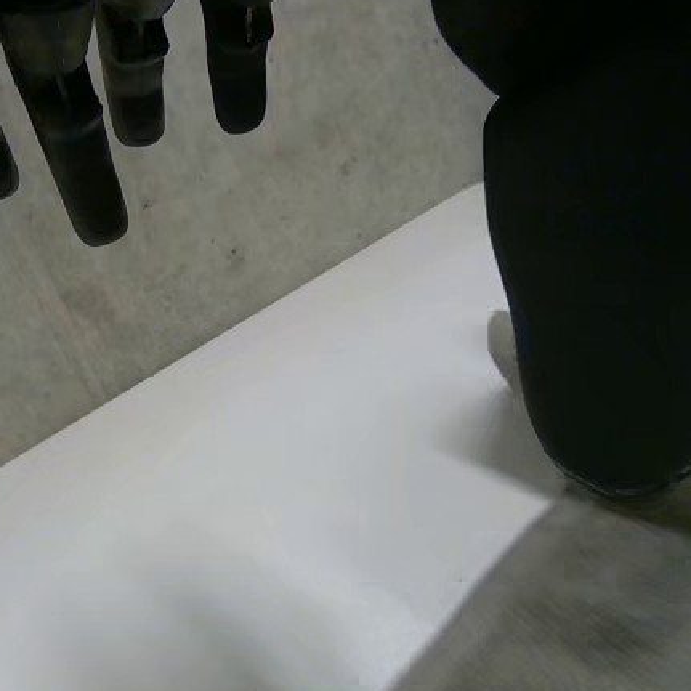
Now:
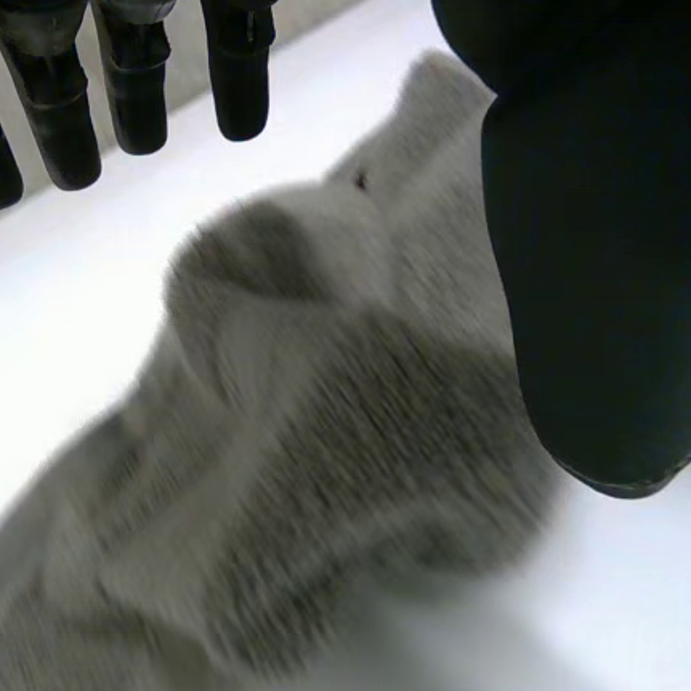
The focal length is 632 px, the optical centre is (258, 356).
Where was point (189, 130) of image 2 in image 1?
[197, 382]
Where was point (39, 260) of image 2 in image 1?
[26, 546]
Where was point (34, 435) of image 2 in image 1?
out of view
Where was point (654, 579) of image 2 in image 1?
out of view
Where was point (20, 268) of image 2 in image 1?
[1, 557]
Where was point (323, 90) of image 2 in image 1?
[343, 342]
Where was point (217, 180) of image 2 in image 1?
[242, 445]
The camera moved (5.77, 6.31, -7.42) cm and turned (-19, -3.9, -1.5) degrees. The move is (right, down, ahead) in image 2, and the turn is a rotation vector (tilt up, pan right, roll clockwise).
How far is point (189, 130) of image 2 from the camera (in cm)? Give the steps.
In image 1: (197, 382)
Lens distortion: small
With the camera's turn undone = (197, 382) rotated by (19, 3.9, 1.5) degrees = (241, 166)
Disparity in x = 241 - 189 = 52 px
Pixels from centre = 241 - 258 = -17 px
Depth = (focal length × move right - pixels from centre × move ahead) / disparity = (632 × 5.77 - (-17) × (-7.42)) / 52 = (3646.64 - 126.14) / 52 = 3520.5 / 52 = 67.7 cm
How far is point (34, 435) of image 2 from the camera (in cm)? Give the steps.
In image 1: out of view, so can't triangulate
Estimated depth ≈ 37.8 cm
